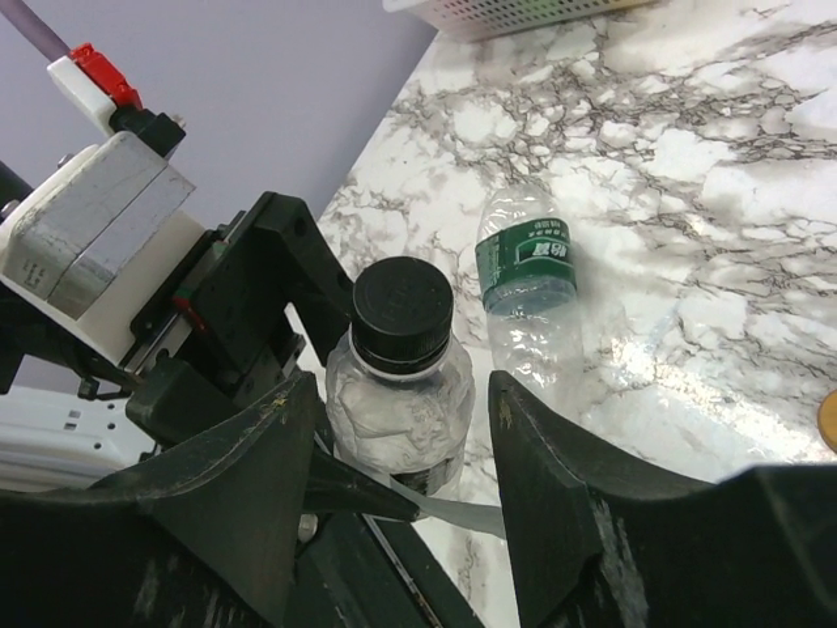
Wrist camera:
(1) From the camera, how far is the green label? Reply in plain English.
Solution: About 381 millimetres from the camera.
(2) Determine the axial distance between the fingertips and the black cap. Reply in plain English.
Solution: Around 10 millimetres forward.
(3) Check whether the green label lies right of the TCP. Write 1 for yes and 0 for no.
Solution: 1
